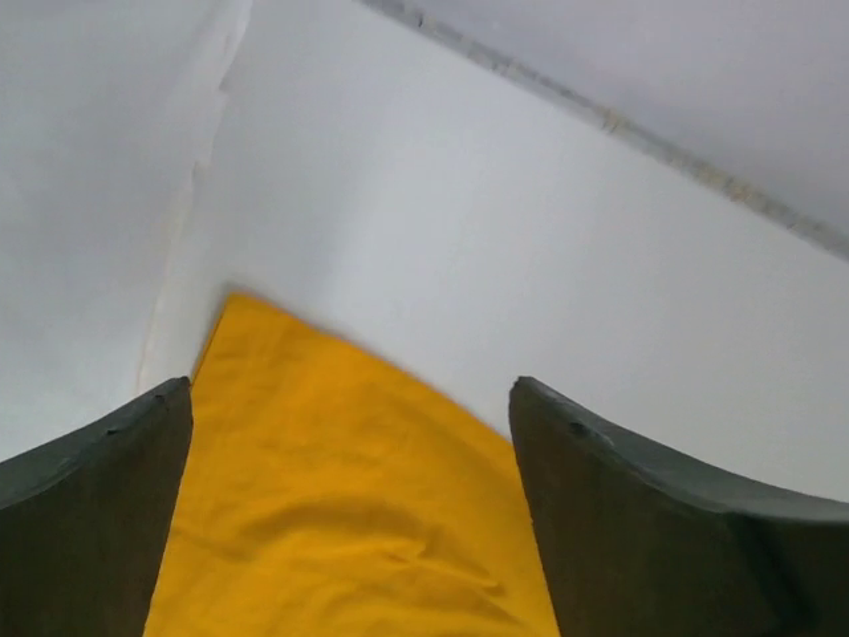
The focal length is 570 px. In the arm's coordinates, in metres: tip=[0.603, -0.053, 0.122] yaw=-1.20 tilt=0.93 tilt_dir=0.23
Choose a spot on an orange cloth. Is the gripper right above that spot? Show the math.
Orange cloth: at (353, 523)
Where the gripper would land: (307, 373)
Error right in the image ≈ 0.021 m
Error up in the image ≈ -0.067 m
Image right, in the arm's axes = (cos(yaw), sin(yaw)) = (cos(-1.20), sin(-1.20)) = (0.362, -0.932)
Image up, in the arm's axes = (-sin(yaw), cos(yaw)) = (0.932, 0.362)
Move = error right × image right + error up × image up = 0.021 × (0.362, -0.932) + (-0.067) × (0.932, 0.362) = (-0.055, -0.044) m
New position = tip + move = (0.603, -0.053) + (-0.055, -0.044) = (0.548, -0.097) m
Distance to move = √((-0.055)² + (-0.044)²) = 0.070 m
Lined up (within 0.02 m)? 0.070 ≥ 0.02, so no
